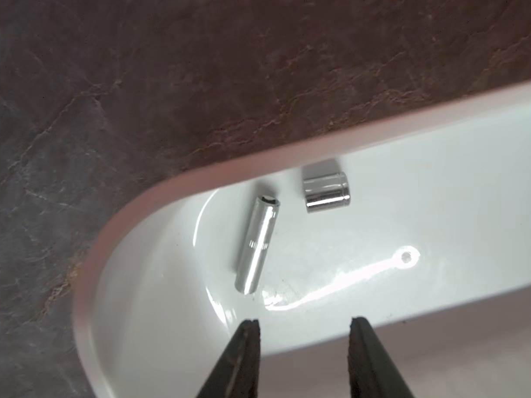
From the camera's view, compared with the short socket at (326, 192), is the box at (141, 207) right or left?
left
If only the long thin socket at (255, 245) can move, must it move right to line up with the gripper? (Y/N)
Y
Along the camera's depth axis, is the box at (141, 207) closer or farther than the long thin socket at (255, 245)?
closer
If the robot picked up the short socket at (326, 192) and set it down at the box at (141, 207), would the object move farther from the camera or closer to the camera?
closer
